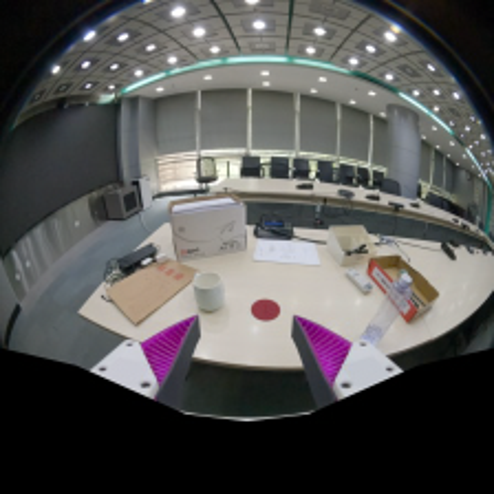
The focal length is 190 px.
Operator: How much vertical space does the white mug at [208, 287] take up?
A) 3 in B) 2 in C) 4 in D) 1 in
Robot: C) 4 in
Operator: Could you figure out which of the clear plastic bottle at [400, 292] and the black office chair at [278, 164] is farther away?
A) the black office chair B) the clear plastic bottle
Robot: A) the black office chair
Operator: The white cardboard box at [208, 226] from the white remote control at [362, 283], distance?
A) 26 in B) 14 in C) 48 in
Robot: A) 26 in
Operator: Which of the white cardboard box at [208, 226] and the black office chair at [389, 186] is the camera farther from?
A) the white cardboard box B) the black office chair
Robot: B) the black office chair
